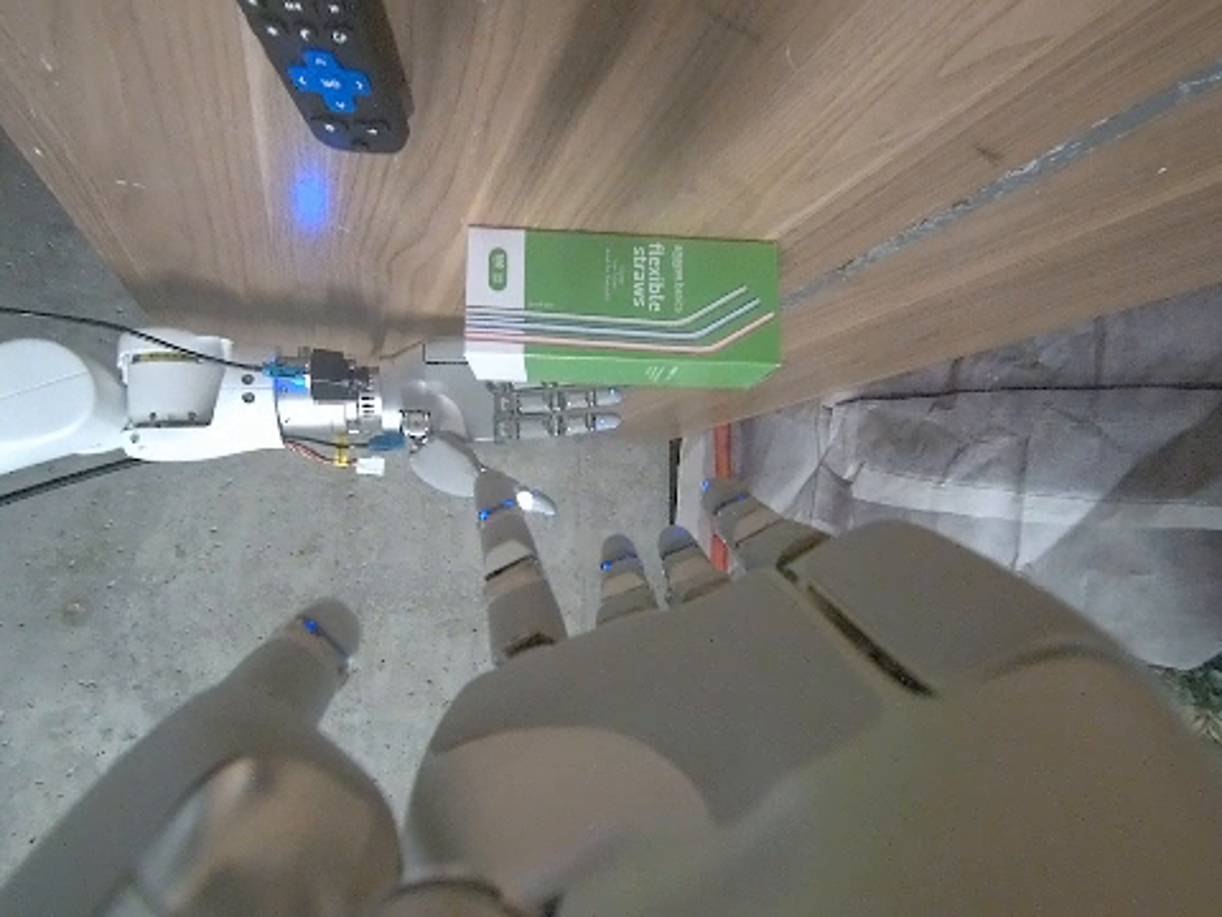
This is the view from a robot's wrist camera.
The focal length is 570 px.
**Question:** When the green box near (602, 306) is the comparison point, does the remote sit farther from the camera or closer to it?
**Answer:** Closer

**Question:** Please say whether the green box near (602, 306) appears left or right of the remote in the photo.
**Answer:** Right

**Question:** To bring the remote over to the green box near (602, 306), does the robot need to move it down or up in the image?
**Answer:** Down

